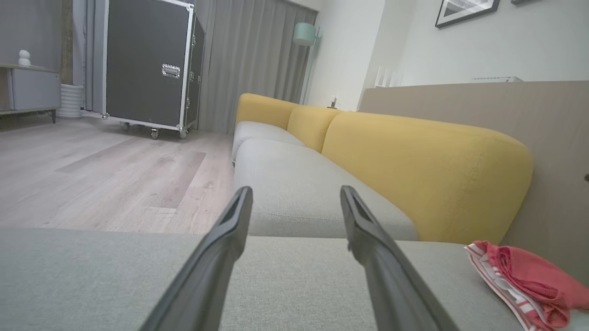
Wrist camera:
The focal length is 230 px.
Input: Along the viewing direction, how far away is the backrest at x=428, y=170 (m)?
Output: ~0.77 meters
Input: what depth is pixel x=181, y=81 at
Measure in m.
Output: ~2.17 meters
Input: Looking at this photo, what's the depth of pixel x=285, y=260 (m)?
Output: ~0.34 meters
Input: distance from camera to pixel x=343, y=97 (m)?
Output: ~2.16 meters
Input: What depth would a depth sensor at the camera report for pixel x=61, y=108 (m)?
Output: ~2.09 meters
Input: What's the depth to pixel x=199, y=76 (m)?
Output: ~2.91 meters
Input: From the camera, how far is pixel x=456, y=154 (m)?
Output: ~0.69 meters
Input: Report the depth value at pixel x=90, y=98. Measure in m.
Output: ~2.89 meters
